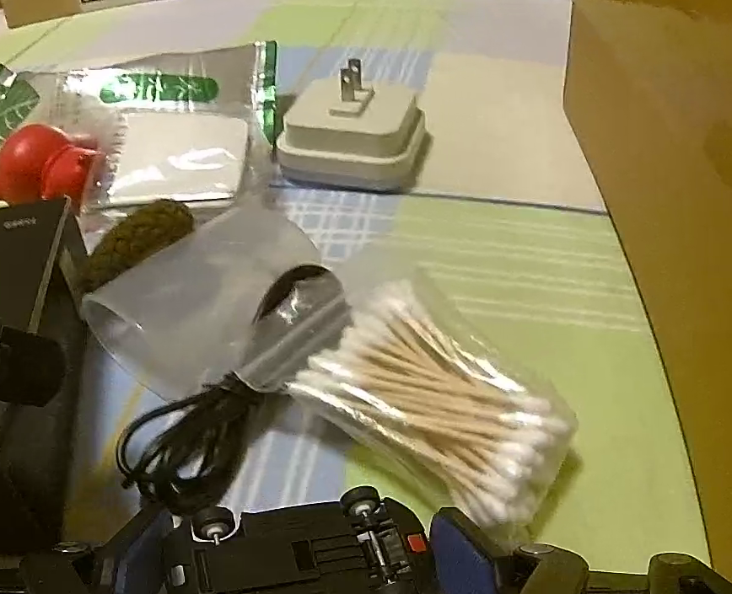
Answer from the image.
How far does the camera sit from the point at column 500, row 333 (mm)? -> Estimated at 224 mm.
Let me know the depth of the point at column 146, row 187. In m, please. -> Approximately 0.25 m.
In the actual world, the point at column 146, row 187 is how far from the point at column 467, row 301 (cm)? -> It's about 14 cm.
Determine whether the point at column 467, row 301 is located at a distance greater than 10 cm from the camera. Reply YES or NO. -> YES
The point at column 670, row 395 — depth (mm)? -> It's roughly 201 mm from the lens.
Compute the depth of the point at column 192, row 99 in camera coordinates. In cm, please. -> Roughly 31 cm from the viewpoint.
